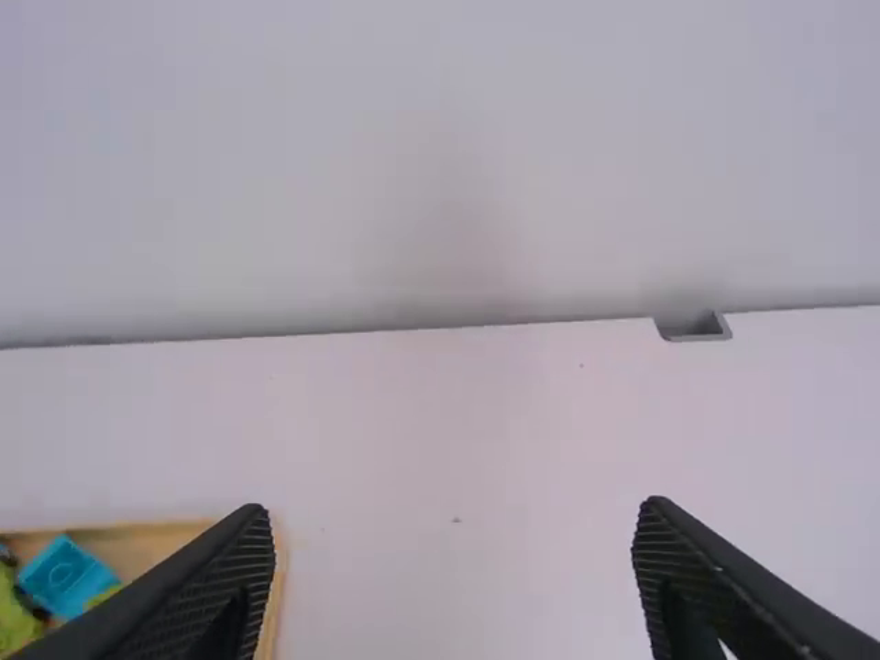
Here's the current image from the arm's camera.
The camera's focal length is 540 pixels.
Question: Camera-to-teal block located at 63,575 range?
A: 7.0 cm B: 33.5 cm C: 15.3 cm
Answer: B: 33.5 cm

Question: By how much, and which way, is the teal block located at 63,575 off to the side of the gripper?
A: 24.5 cm left B: 24.5 cm right
Answer: A: 24.5 cm left

Question: For the teal block located at 63,575, give the up-or-down offset from the gripper's boresight in the wrist image.
A: 21.1 cm up B: 21.1 cm down
Answer: B: 21.1 cm down

